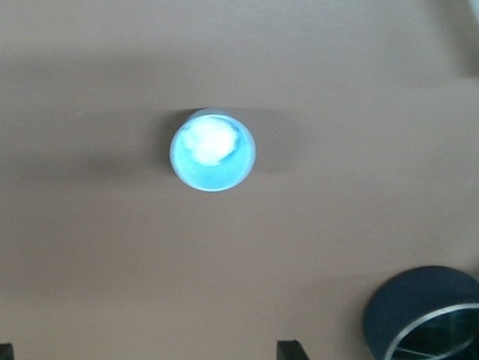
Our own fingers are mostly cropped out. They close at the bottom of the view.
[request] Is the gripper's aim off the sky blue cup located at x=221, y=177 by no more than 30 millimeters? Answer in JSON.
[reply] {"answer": false}
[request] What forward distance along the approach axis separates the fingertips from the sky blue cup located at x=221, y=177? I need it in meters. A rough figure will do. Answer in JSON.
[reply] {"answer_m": 0.32}
